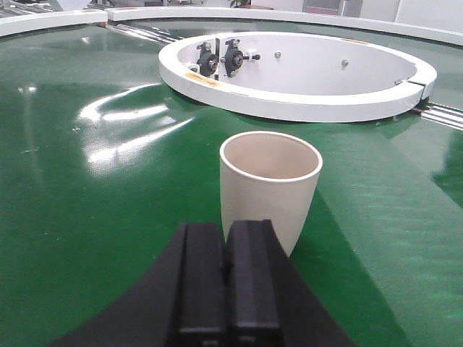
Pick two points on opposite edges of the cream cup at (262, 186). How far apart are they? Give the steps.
Real size: about 7.4 cm
Edge pixels: (220, 173), (311, 202)
Apparent size = sqrt((311 - 220)^2 + (202 - 173)^2) = 96 px
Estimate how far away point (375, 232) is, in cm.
35.5
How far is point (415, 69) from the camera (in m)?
0.79
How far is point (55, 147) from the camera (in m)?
0.47
